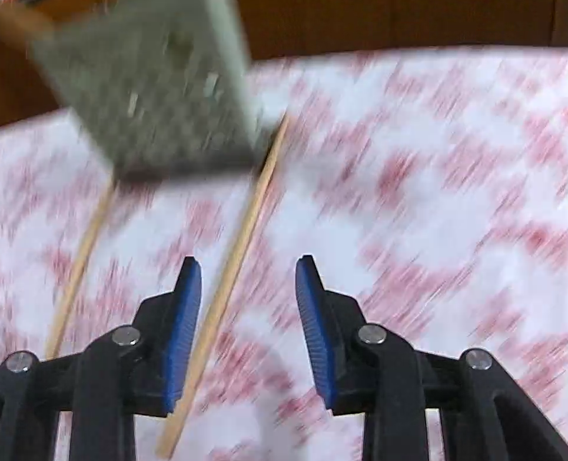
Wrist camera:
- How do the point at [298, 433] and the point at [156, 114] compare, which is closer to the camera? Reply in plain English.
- The point at [298, 433].
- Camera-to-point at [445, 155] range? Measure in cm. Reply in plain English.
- Approximately 23.3 cm.
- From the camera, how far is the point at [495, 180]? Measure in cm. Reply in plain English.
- 21.2 cm or so.
